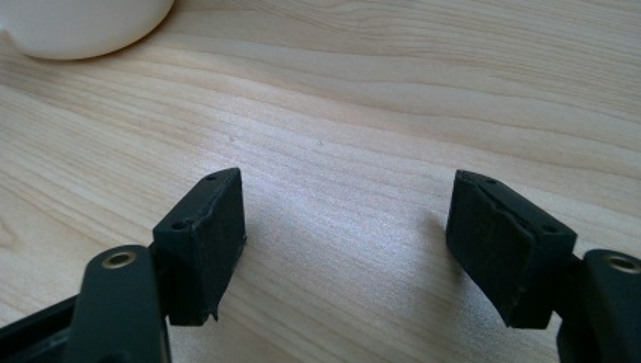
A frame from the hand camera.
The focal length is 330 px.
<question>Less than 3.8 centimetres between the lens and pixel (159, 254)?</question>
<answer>nope</answer>
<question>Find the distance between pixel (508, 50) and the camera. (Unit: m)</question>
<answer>0.152</answer>
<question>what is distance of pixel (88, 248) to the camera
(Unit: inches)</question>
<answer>4.1</answer>
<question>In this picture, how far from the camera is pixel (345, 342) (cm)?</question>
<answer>9.4</answer>
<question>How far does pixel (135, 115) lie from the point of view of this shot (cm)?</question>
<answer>13.1</answer>
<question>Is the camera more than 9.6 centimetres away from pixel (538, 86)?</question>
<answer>yep</answer>
